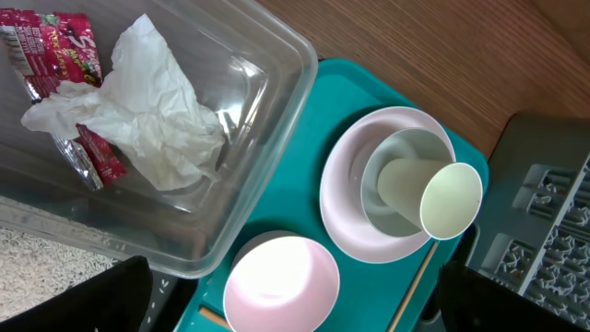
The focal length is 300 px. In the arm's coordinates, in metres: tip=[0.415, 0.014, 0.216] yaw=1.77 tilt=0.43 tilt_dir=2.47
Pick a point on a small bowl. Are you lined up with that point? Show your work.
Small bowl: at (283, 280)
Where the gripper would land: (222, 162)
Error right in the picture: about 0.061 m
Error up in the picture: about -0.137 m
Picture right, in the arm's axes = (cos(yaw), sin(yaw)) = (cos(1.77), sin(1.77)) = (-0.198, 0.980)
Picture up, in the arm's axes = (-sin(yaw), cos(yaw)) = (-0.980, -0.198)
Move = error right * picture right + error up * picture up = 0.061 * (-0.198, 0.980) + (-0.137) * (-0.980, -0.198) = (0.122, 0.087) m
Goal = tip + move = (0.415, 0.014) + (0.122, 0.087) = (0.537, 0.101) m
Length of the move = sqrt(0.122^2 + 0.087^2) = 0.150 m
Lined up (within 0.02 m)? 0.150 >= 0.02, so no
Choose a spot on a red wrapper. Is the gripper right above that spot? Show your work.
Red wrapper: at (48, 40)
Where the gripper would land: (222, 162)
Error right in the picture: about -0.124 m
Error up in the picture: about 0.100 m
Picture right, in the arm's axes = (cos(yaw), sin(yaw)) = (cos(1.77), sin(1.77)) = (-0.198, 0.980)
Picture up, in the arm's axes = (-sin(yaw), cos(yaw)) = (-0.980, -0.198)
Move = error right * picture right + error up * picture up = -0.124 * (-0.198, 0.980) + 0.100 * (-0.980, -0.198) = (-0.073, -0.141) m
Goal = tip + move = (0.415, 0.014) + (-0.073, -0.141) = (0.342, -0.127) m
Length of the move = sqrt((-0.073)^2 + (-0.141)^2) = 0.159 m
Lined up (within 0.02 m)? 0.159 >= 0.02, so no
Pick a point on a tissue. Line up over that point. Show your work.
Tissue: at (144, 112)
Where the gripper would land: (222, 162)
Error right in the picture: about -0.063 m
Error up in the picture: about 0.050 m
Picture right, in the arm's axes = (cos(yaw), sin(yaw)) = (cos(1.77), sin(1.77)) = (-0.198, 0.980)
Picture up, in the arm's axes = (-sin(yaw), cos(yaw)) = (-0.980, -0.198)
Move = error right * picture right + error up * picture up = -0.063 * (-0.198, 0.980) + 0.050 * (-0.980, -0.198) = (-0.037, -0.072) m
Goal = tip + move = (0.415, 0.014) + (-0.037, -0.072) = (0.378, -0.058) m
Length of the move = sqrt((-0.037)^2 + (-0.072)^2) = 0.081 m
Already lined up (within 0.02 m)? 0.081 >= 0.02, so no
